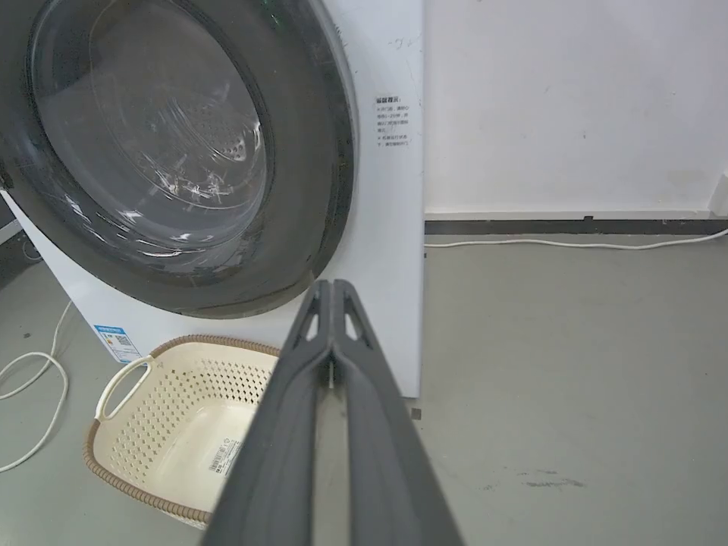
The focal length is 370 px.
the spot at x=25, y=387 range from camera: 722 millimeters
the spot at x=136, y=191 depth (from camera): 492 millimeters
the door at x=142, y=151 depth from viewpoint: 454 millimeters
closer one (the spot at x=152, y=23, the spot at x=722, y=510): The spot at x=152, y=23
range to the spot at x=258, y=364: 589 millimeters
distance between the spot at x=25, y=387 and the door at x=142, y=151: 670 millimeters
